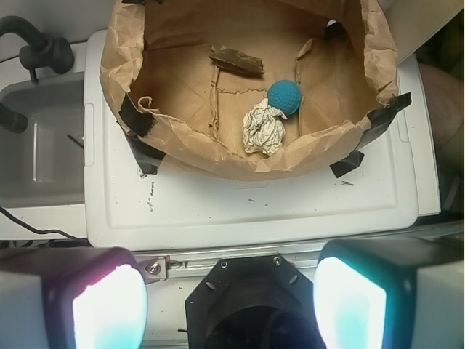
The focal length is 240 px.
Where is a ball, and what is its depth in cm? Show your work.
Position in the image: (284, 97)
Endpoints: (271, 86), (299, 105)
Span in the image = √((299 − 271)² + (105 − 86)²) = 34 px
Real span ≈ 3.8 cm
Distance from the camera = focal length × real span ÷ span in the image = 240 × 3.8 ÷ 34 = 26.8 cm
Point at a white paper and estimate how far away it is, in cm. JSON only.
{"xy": [262, 126], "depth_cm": 26.3}
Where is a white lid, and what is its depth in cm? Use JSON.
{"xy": [240, 208], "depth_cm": 28.4}
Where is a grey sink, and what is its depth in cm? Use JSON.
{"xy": [40, 142], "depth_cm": 31.7}
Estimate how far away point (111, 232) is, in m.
0.285
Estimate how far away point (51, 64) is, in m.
0.297
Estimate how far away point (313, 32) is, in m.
0.293
